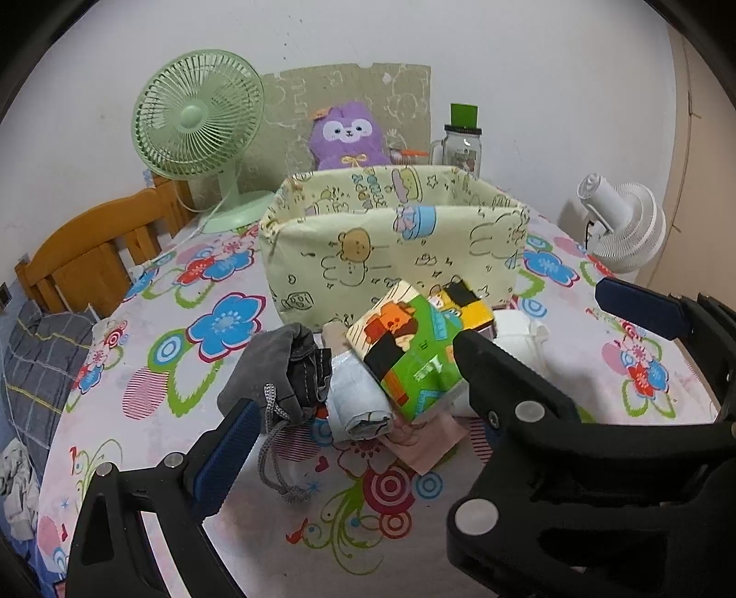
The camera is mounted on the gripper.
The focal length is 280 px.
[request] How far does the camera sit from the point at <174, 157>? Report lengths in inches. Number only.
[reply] 11.4
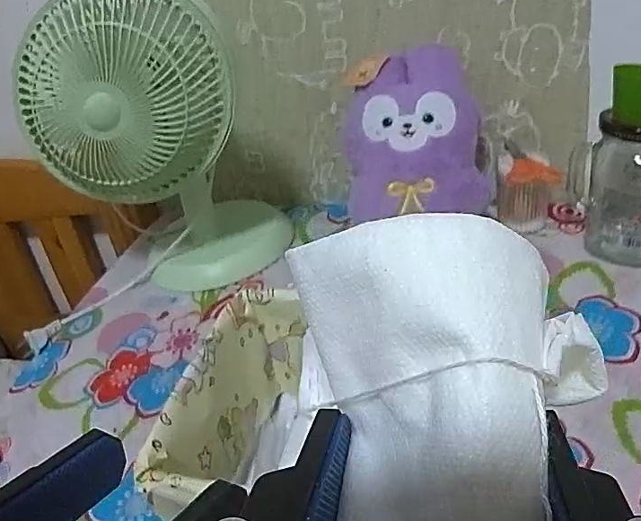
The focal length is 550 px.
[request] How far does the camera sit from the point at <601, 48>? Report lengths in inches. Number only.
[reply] 19.7
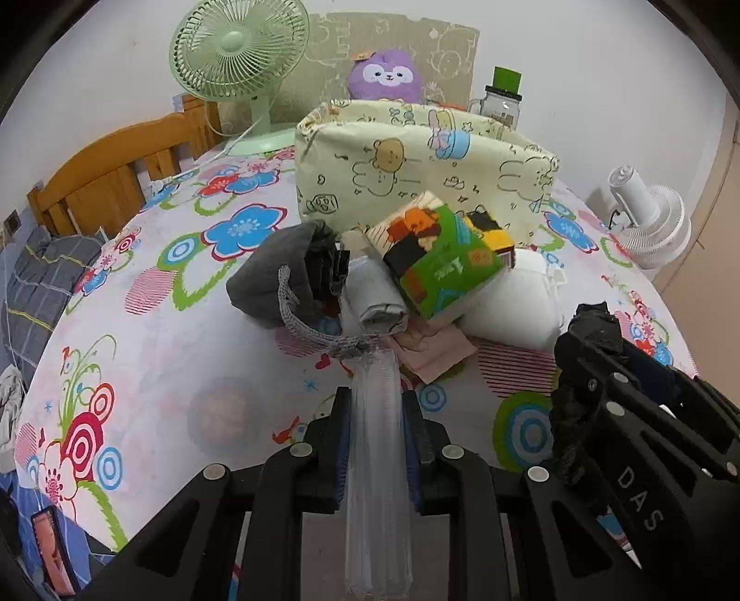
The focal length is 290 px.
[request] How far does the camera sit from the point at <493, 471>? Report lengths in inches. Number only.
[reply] 2.6
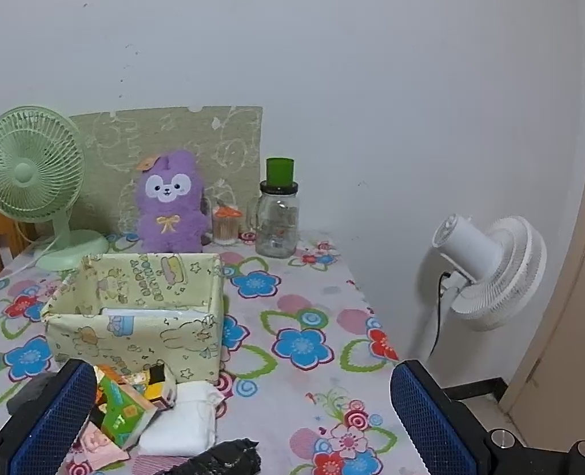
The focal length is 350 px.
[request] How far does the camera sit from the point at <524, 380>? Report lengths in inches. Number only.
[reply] 43.0
